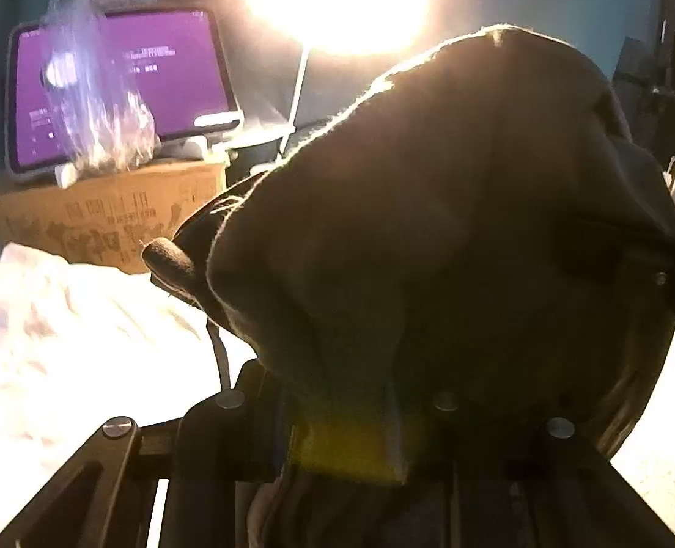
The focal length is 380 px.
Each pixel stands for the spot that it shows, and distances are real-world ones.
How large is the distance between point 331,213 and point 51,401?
9.95 inches

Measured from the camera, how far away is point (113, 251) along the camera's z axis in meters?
0.34

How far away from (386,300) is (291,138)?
446mm

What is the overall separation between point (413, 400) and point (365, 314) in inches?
0.95

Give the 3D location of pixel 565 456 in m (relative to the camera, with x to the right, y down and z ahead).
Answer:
(0.045, 0.038, 0.060)

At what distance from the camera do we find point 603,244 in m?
0.10

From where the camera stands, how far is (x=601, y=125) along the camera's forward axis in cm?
9.7

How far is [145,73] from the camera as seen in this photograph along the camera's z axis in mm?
303

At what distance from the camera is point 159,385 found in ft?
0.84

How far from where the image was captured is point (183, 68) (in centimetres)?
32.6

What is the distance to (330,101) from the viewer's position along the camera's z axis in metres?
0.46

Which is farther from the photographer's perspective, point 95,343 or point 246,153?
point 246,153

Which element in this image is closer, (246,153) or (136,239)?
(136,239)

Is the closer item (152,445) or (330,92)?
(152,445)

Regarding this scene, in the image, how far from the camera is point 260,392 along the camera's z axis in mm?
86

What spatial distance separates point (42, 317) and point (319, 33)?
1.368ft

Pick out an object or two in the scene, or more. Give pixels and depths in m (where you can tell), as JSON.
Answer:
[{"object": "garment", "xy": [464, 227]}, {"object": "purple tablet", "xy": [122, 87], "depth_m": 0.272}, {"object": "box", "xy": [110, 215], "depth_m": 0.311}, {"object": "white bed", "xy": [36, 349], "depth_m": 0.218}]

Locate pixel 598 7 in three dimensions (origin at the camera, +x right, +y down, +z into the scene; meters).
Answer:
(0.378, -0.367, 0.336)
